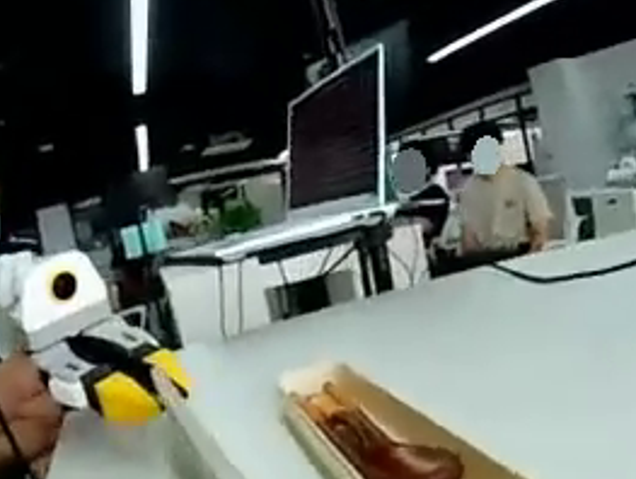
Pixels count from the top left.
In terms of depth, which comes first from the camera: the monitor at 339,131 or the spot at 139,395? spot at 139,395
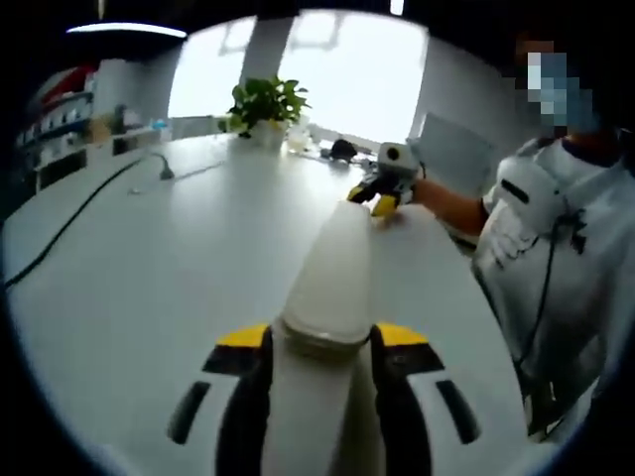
In terms of depth, which comes first from the camera: the long cream-white cutlery case at 337,269 or the potted plant at 266,103? long cream-white cutlery case
